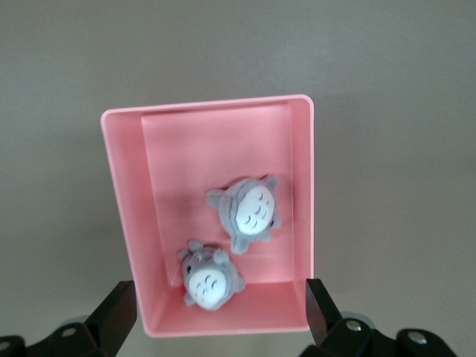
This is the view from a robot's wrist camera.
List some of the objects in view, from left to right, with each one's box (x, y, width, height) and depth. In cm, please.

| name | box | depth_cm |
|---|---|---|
| pink plastic bin | [101, 95, 213, 242] | 43.8 |
| gray plush toy | [178, 240, 67, 70] | 41.8 |
| gray plush toy | [207, 176, 73, 78] | 38.3 |

